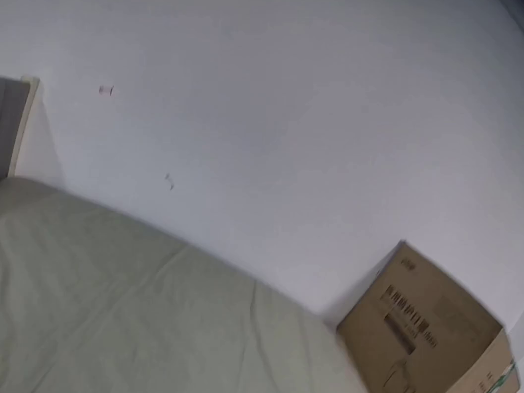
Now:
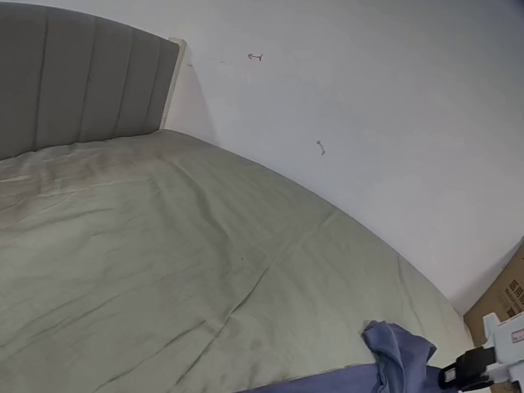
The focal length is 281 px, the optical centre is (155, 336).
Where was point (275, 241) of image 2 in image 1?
[80, 319]
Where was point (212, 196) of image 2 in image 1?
[21, 270]
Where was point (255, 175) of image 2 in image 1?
[92, 225]
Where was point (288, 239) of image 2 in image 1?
[99, 310]
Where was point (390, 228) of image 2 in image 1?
[248, 256]
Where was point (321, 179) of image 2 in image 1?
[172, 216]
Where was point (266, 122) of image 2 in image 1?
[114, 161]
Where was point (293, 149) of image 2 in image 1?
[141, 187]
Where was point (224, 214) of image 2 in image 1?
[25, 295]
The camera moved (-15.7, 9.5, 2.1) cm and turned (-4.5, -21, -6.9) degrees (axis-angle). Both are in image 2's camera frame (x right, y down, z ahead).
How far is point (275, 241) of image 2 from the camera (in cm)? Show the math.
In image 1: (80, 319)
Lens distortion: too large to triangulate
Depth ≈ 44.3 cm
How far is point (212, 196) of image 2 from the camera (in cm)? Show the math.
In image 1: (21, 270)
Lens distortion: too large to triangulate
Depth ≈ 50.0 cm
